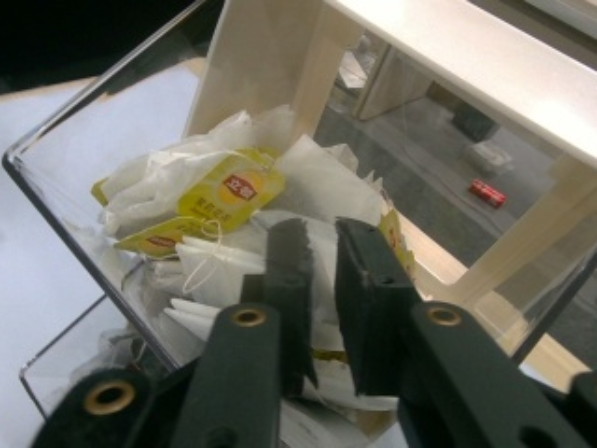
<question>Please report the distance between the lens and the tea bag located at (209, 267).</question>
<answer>Roughly 0.101 m.</answer>
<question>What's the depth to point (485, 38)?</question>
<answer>Roughly 0.127 m.</answer>
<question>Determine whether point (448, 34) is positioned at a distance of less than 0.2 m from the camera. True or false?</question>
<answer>True.</answer>
